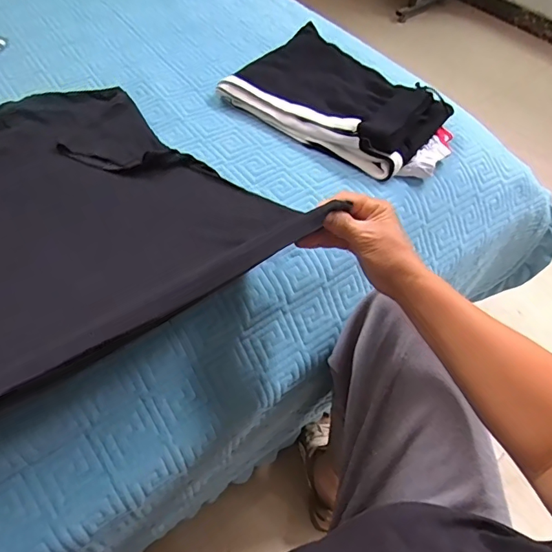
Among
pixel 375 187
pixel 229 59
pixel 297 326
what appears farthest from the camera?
pixel 229 59

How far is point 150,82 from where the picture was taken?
2.594ft

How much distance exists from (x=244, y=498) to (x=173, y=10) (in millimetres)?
1015

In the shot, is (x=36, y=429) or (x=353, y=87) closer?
(x=36, y=429)

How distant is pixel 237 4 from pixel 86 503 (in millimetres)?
1019

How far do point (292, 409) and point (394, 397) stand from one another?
0.245m

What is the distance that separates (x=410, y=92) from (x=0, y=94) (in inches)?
26.73

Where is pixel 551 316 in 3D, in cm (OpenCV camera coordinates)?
(69.9, 10.3, 114.4)

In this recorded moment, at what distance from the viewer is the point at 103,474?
48.3 centimetres

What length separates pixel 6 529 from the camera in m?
0.442

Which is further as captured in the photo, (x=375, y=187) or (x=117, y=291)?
(x=375, y=187)

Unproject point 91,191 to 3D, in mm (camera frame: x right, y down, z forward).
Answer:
(-253, -116, 617)

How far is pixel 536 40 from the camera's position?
2.195m

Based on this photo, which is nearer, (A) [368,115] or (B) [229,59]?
(A) [368,115]

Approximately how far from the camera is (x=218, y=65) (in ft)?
2.783

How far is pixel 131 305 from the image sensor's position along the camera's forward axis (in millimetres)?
427

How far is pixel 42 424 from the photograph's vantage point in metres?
0.448

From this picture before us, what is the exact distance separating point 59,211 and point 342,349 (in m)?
0.415

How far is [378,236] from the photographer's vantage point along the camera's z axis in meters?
0.454

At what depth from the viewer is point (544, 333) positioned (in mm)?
1138

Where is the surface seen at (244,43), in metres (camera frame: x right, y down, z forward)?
(-0.064, -0.464, 0.900)

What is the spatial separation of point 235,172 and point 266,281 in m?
0.194

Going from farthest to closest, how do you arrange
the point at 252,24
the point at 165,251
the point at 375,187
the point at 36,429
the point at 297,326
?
the point at 252,24 > the point at 375,187 > the point at 297,326 > the point at 165,251 > the point at 36,429
